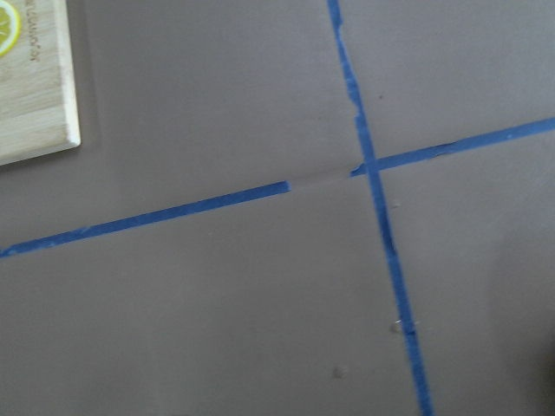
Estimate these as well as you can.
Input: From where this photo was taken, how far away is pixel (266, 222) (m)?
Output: Maybe 0.346 metres.
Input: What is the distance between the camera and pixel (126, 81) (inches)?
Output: Close to 15.0 inches.
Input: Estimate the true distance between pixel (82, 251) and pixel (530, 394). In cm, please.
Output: My estimate is 38.7 centimetres.
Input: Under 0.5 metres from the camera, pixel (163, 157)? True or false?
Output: true
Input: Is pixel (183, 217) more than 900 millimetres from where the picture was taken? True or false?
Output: false
